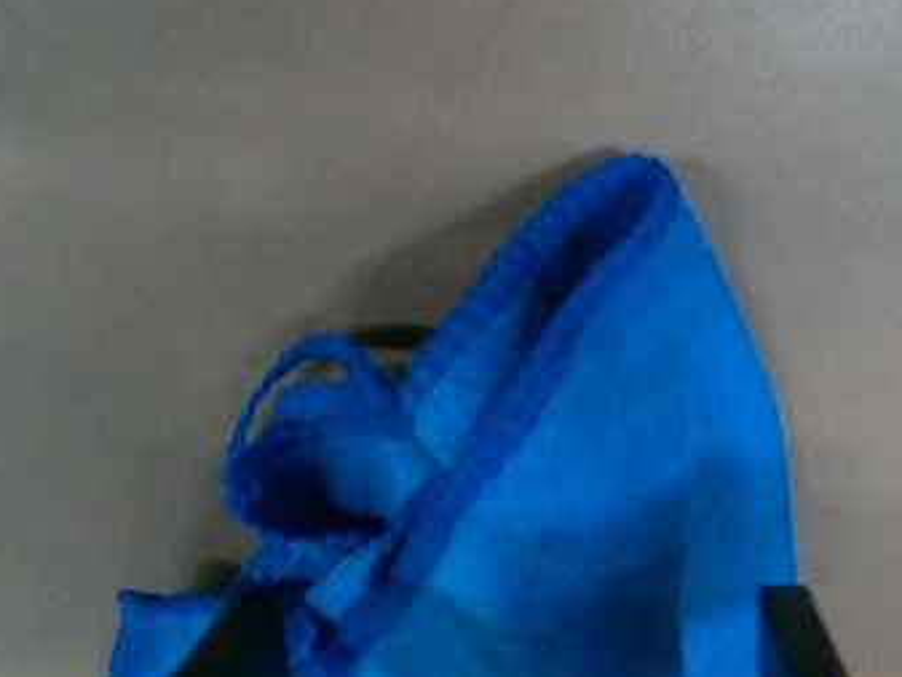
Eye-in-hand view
**Could you work out the full three-part move from my fingertips to the wad at pixel x=555, y=432?
A) 0.6 cm to the right, 3.6 cm down, 1.4 cm back B) 0.6 cm to the right, 3.6 cm up, 1.4 cm back**
B

